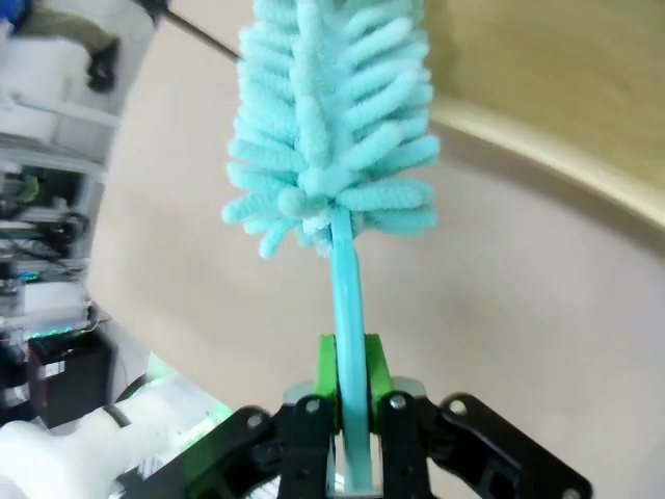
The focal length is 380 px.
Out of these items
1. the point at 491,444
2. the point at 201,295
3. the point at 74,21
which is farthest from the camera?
the point at 74,21

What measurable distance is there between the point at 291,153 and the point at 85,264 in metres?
2.167

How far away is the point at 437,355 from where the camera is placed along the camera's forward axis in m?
0.365

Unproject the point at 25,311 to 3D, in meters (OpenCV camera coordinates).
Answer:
(-1.655, 0.290, 1.513)

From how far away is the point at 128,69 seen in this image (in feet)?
5.740

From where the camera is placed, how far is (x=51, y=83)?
2028 mm

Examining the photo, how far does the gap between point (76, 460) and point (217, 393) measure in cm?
23.1

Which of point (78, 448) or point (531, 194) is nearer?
point (531, 194)

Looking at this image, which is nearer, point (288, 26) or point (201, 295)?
point (288, 26)

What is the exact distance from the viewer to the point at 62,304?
1.726 meters

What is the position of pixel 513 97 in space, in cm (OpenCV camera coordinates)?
(10.5, -9.3, 18.6)

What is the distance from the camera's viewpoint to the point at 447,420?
10.3cm

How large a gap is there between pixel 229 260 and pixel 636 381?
1.624 ft

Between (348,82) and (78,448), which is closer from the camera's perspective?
(348,82)

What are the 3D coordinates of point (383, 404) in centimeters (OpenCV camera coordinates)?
(1.6, 4.6, 11.0)

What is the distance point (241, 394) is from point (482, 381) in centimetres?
29.9

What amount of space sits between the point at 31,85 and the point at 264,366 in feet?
9.762

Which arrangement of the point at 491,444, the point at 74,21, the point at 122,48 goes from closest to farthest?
the point at 491,444
the point at 74,21
the point at 122,48

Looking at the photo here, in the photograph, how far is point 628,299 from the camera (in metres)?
0.289

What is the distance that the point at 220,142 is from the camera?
45.5cm

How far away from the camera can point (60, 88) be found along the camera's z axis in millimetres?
2069

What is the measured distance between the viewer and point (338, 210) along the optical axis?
13.5 centimetres

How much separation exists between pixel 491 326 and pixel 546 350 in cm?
6.3
